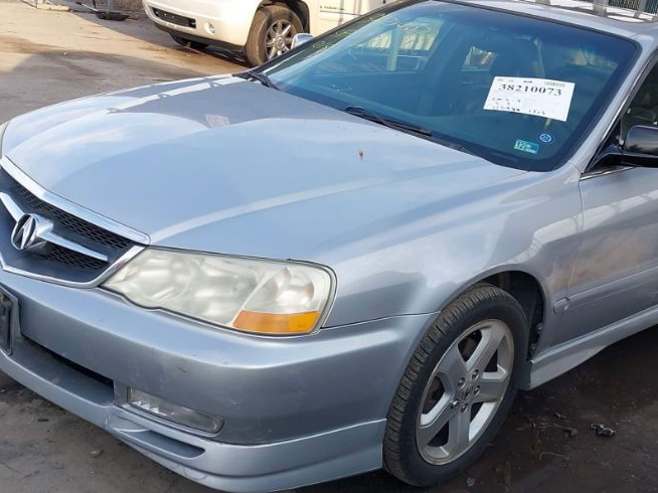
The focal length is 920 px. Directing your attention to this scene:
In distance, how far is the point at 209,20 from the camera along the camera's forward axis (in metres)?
11.7

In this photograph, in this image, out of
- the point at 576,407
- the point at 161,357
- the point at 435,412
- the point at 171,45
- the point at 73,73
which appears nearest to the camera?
the point at 161,357

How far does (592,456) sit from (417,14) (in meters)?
2.25

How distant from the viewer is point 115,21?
14.9 meters

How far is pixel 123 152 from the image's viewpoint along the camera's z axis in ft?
10.5

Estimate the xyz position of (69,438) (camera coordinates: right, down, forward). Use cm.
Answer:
(-91, 67, 328)

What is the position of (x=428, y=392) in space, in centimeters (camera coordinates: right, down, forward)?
(33, 49, 303)

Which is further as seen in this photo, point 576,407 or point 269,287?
point 576,407

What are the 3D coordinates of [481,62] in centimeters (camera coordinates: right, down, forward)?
(66, -80, 403)

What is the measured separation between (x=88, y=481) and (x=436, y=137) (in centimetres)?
180

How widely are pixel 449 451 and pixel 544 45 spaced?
72.2 inches

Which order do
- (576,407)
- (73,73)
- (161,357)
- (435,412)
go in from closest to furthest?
(161,357), (435,412), (576,407), (73,73)

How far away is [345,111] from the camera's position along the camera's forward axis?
12.7ft

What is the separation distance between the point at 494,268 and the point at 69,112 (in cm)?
182

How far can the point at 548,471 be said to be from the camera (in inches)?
138

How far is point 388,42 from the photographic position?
445cm

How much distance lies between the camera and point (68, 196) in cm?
296

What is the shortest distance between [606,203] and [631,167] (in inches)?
9.7

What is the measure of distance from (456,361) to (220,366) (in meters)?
0.91

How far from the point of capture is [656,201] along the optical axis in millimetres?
3833

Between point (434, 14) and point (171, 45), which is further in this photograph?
point (171, 45)

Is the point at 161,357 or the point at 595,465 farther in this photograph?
the point at 595,465

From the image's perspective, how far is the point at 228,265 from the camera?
2693 mm
